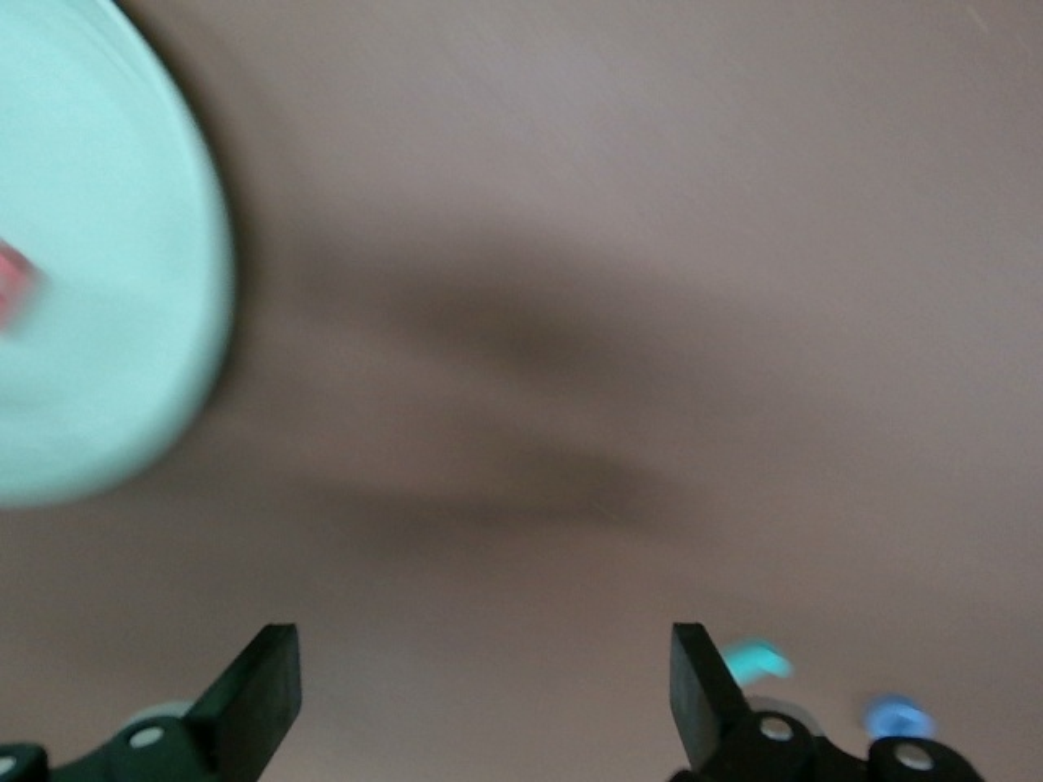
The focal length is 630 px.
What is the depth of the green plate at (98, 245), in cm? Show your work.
Actual size ≈ 7.7 cm
Edges: (20, 253), (233, 253)
Size in the image = 233 − 20 = 213 px
Distance = focal length × actual size / size in the image = 630 × 7.7 / 213 = 22.8 cm
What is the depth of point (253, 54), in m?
0.207
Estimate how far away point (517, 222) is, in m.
0.226
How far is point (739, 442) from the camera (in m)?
0.253
